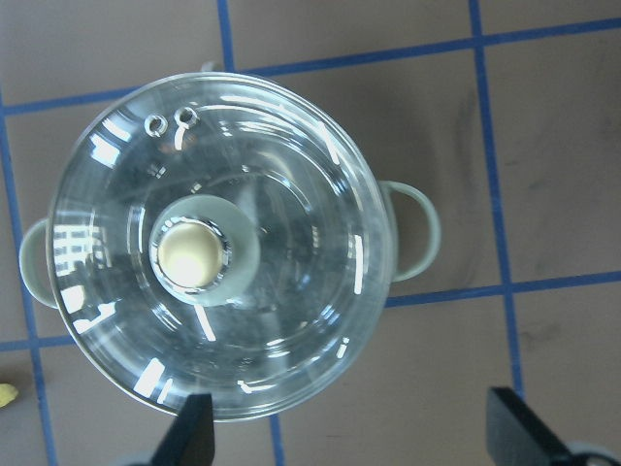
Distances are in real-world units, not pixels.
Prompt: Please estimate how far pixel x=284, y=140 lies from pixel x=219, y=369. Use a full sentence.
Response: A string stretched from pixel x=284, y=140 to pixel x=219, y=369 would measure 187 mm.

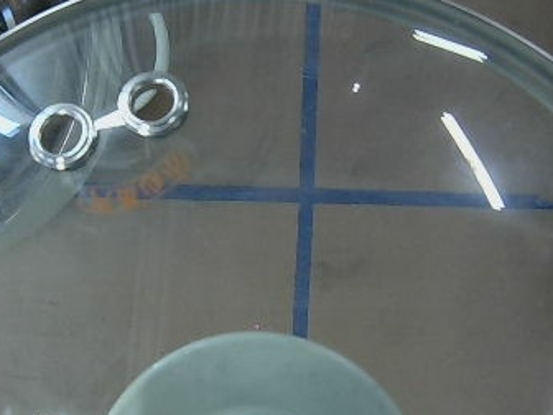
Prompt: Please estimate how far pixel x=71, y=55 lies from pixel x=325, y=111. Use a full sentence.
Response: A string stretched from pixel x=71, y=55 to pixel x=325, y=111 would measure 269 mm.

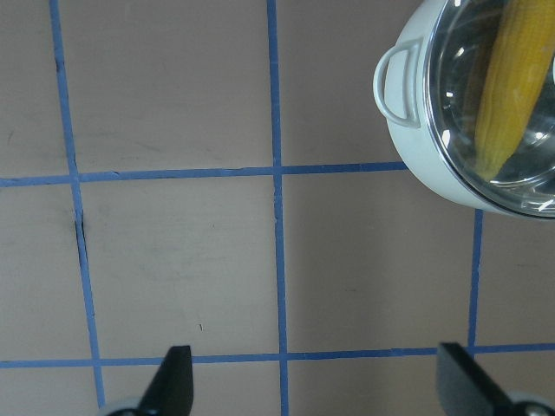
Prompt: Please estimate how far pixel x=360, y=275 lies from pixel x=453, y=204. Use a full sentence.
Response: A string stretched from pixel x=360, y=275 to pixel x=453, y=204 would measure 139 mm.

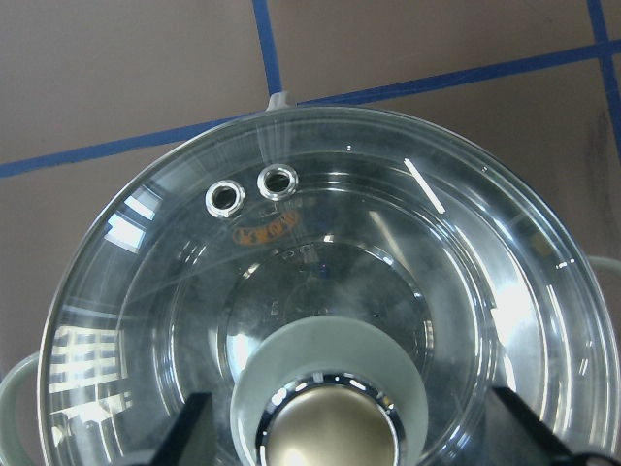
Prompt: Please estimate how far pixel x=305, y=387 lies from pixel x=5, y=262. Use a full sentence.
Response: A string stretched from pixel x=305, y=387 to pixel x=5, y=262 would measure 295 mm.

